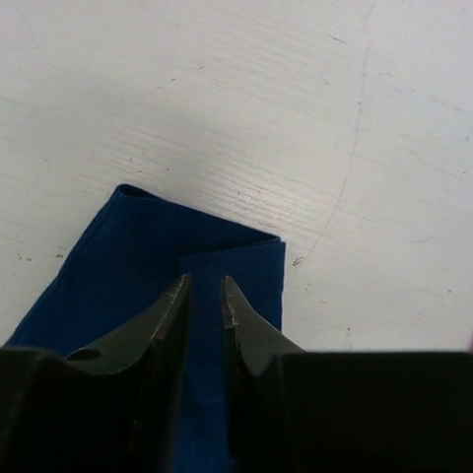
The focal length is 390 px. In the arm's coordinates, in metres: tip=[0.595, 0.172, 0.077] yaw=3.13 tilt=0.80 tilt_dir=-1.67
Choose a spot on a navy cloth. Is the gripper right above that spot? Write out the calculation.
Navy cloth: at (143, 240)
Going straight down, the gripper lands at: (200, 267)
Error right in the picture ≈ -0.028 m
Error up in the picture ≈ 0.013 m
Picture right, in the arm's axes = (cos(yaw), sin(yaw)) = (cos(3.13), sin(3.13)) = (-1.000, 0.012)
Picture up, in the arm's axes = (-sin(yaw), cos(yaw)) = (-0.012, -1.000)
Move = error right × picture right + error up × picture up = -0.028 × (-1.000, 0.012) + 0.013 × (-0.012, -1.000) = (0.028, -0.013) m
New position = tip + move = (0.595, 0.172) + (0.028, -0.013) = (0.623, 0.159) m
Distance to move = √(0.028² + (-0.013)²) = 0.031 m
Lined up (within 0.02 m)? 0.031 ≥ 0.02, so no
